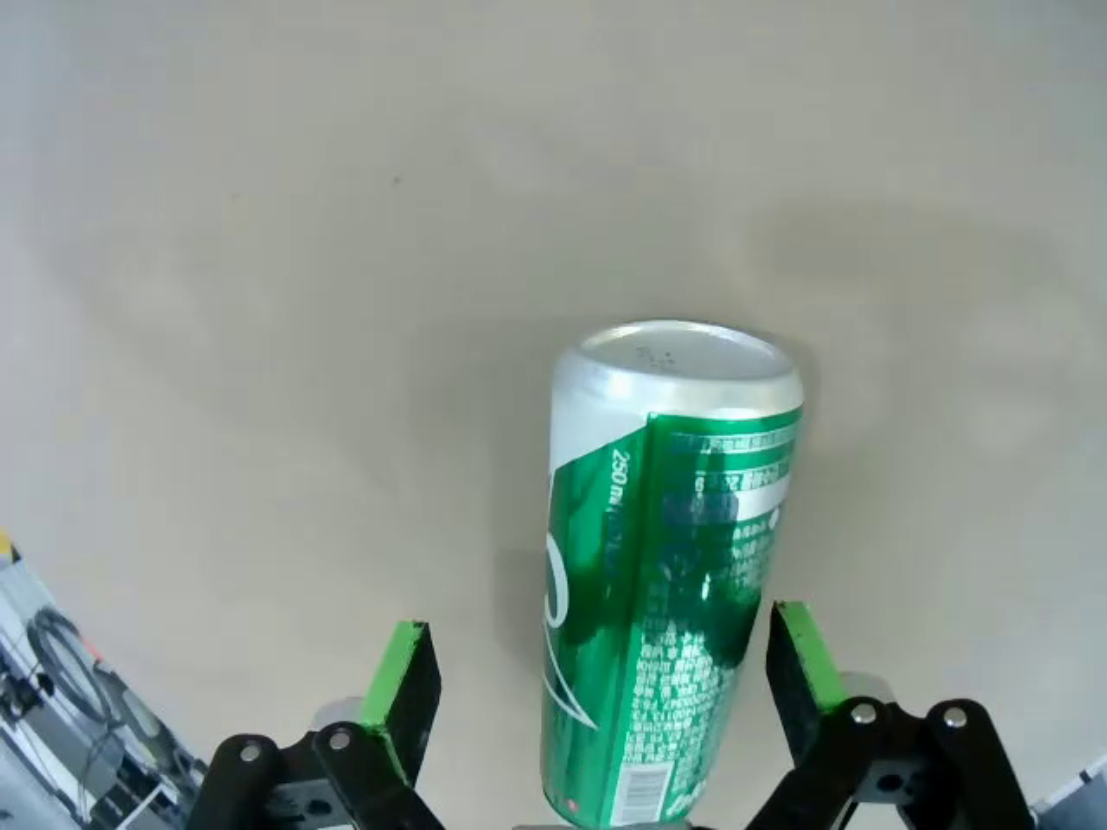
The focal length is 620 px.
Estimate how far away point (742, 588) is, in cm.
12.1
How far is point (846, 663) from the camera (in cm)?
17.9
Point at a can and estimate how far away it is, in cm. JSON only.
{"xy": [675, 424], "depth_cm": 10.7}
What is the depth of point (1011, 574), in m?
0.154
